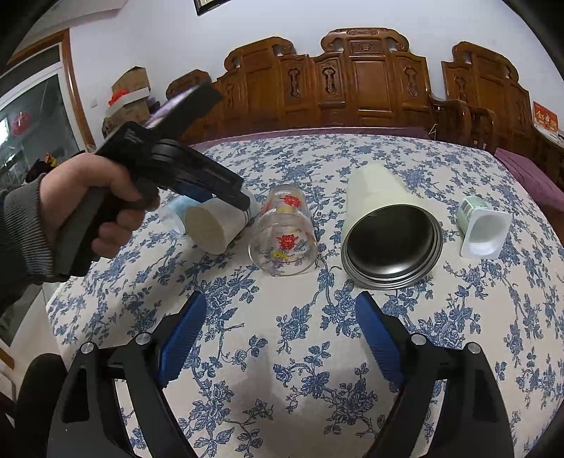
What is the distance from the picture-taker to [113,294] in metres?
0.247

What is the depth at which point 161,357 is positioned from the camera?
2.55 inches

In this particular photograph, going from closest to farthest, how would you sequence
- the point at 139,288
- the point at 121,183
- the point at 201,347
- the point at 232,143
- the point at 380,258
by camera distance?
1. the point at 121,183
2. the point at 201,347
3. the point at 380,258
4. the point at 139,288
5. the point at 232,143

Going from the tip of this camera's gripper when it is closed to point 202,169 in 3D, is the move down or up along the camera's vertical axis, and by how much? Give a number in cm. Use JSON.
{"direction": "up", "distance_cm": 9.1}

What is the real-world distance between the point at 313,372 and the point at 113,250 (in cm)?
19.3

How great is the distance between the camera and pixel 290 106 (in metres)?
1.170

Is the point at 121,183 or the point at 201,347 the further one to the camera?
the point at 201,347

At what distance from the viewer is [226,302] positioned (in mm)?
211

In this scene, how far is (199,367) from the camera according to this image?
0.517 feet

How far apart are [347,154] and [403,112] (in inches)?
33.83

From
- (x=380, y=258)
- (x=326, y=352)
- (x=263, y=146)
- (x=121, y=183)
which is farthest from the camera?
(x=263, y=146)

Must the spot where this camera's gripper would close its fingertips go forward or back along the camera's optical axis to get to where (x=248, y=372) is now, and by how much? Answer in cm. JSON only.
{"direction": "forward", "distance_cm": 2.2}

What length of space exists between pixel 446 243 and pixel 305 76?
127.9 cm

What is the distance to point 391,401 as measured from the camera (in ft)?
0.356

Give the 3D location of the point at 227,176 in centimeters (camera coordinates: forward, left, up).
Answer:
(18.0, 4.7, 5.3)

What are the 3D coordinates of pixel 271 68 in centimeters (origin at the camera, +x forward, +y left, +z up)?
(107.9, 5.8, 107.8)

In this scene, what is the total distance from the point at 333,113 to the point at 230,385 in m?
1.310

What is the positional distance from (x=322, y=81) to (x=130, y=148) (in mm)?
1284

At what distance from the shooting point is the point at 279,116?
122.8 centimetres

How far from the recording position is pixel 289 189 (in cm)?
25.5

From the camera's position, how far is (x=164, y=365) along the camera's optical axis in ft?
0.206

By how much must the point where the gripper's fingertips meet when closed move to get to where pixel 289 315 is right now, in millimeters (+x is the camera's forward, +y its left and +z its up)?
(59, -7, -34)

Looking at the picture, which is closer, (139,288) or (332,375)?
(332,375)

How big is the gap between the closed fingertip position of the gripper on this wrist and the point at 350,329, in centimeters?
7.9

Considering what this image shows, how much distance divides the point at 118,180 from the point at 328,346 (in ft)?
0.676

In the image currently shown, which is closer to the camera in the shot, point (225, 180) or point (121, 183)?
point (121, 183)

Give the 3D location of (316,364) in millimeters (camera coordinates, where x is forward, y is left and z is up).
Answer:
(147, -28, -99)
